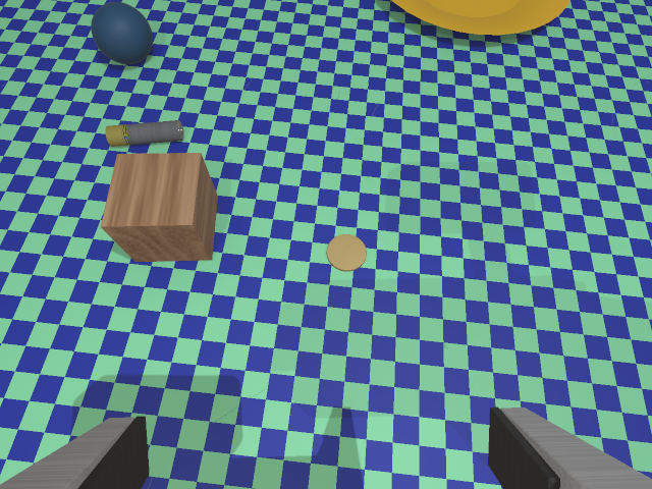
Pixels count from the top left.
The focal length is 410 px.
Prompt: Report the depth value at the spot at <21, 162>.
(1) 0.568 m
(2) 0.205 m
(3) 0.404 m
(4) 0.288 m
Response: 4

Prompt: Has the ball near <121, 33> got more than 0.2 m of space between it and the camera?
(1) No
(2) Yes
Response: 2

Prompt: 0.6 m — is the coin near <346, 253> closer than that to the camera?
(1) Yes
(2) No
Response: 1

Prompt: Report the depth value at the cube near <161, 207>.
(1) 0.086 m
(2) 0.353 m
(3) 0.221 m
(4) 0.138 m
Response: 3

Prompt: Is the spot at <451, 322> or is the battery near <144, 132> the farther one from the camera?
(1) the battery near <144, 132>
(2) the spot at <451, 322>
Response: 1

